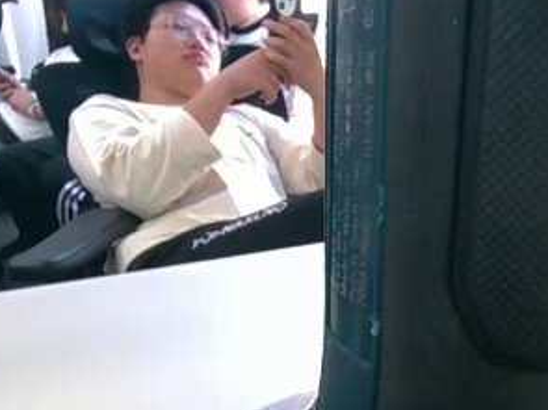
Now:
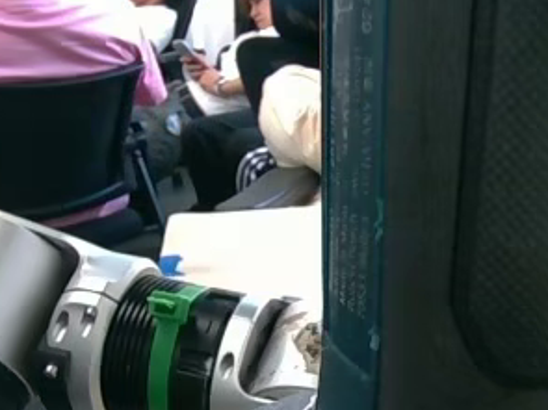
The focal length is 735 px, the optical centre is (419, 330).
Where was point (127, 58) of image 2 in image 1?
out of view
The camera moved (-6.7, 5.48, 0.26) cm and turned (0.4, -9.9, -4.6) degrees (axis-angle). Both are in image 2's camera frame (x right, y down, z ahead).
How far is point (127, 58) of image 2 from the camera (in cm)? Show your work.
In image 1: out of view, so can't triangulate
Estimated depth ~ 139.2 cm
